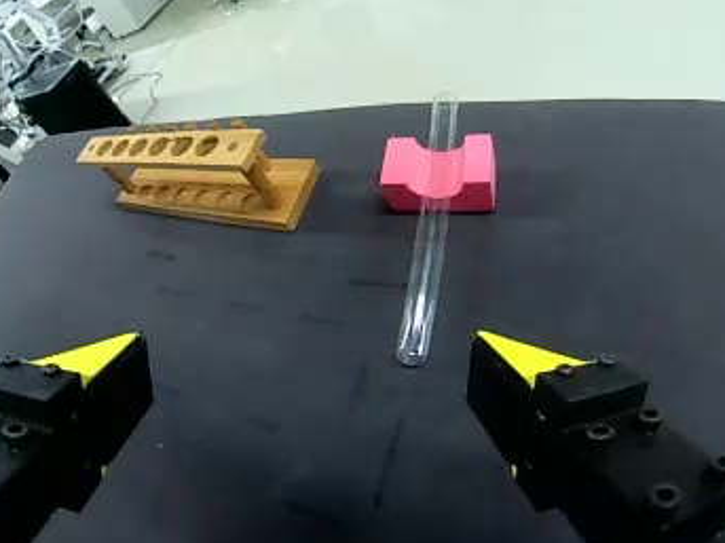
Find the distance between the spot at (485, 459) and the camera. (in centimeters) Round it. 24 cm.
camera to the spot at (497, 47) longer than camera to the spot at (170, 303)? Answer yes or no. Yes.
Do you think the spot at (229, 39) or the spot at (269, 372) is closer to the camera? The spot at (269, 372).
Give me the depth of the spot at (309, 366). (in centimeters) Round it. 30 cm.
Work out how far the spot at (343, 77) is from the camera's viewpoint. (in centimeters) Round it. 179 cm.
Measure how far the spot at (229, 39) and the spot at (269, 372) are from each other. (in centimeters) Round it. 261 cm.
